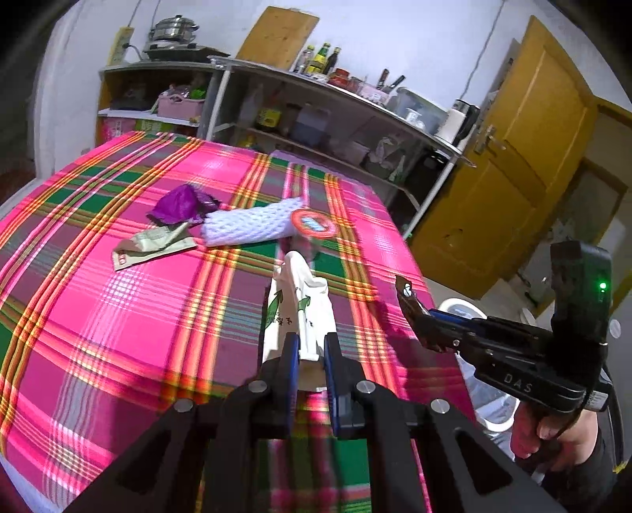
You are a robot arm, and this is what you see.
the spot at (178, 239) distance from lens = 197 mm
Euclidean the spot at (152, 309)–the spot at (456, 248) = 1488 mm
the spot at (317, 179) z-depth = 445 mm
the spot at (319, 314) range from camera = 155 mm
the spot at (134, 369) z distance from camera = 113 mm
